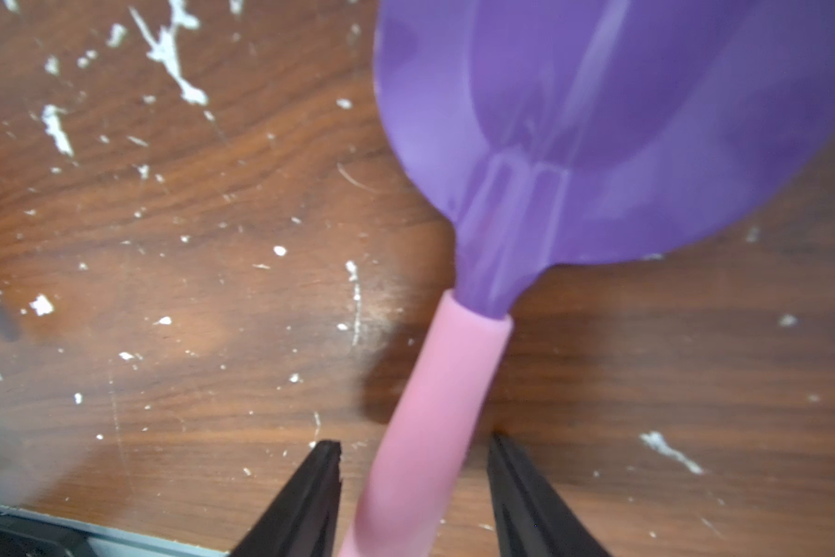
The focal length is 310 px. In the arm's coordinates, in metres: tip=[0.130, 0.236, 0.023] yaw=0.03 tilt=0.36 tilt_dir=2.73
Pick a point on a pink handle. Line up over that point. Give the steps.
Pink handle: pixel (419, 461)
Where the gripper would land: (402, 458)
Offset right in the picture ~ 0.008 m
Offset up in the picture ~ 0.014 m
Picture right, in the arm's axes = (cos(yaw), sin(yaw)) = (cos(0.03), sin(0.03)) = (1.000, 0.030)
Picture up, in the arm's axes = (-sin(yaw), cos(yaw)) = (-0.030, 1.000)
Move = offset right * picture right + offset up * picture up = 0.008 * (1.000, 0.030) + 0.014 * (-0.030, 1.000) = (0.008, 0.014) m
New position = tip + move = (0.130, 0.236) + (0.008, 0.014) = (0.138, 0.250) m
Distance to move = sqrt(0.008**2 + 0.014**2) = 0.016 m
Lined up before moving (within 0.02 m)? 0.016 < 0.02, so yes
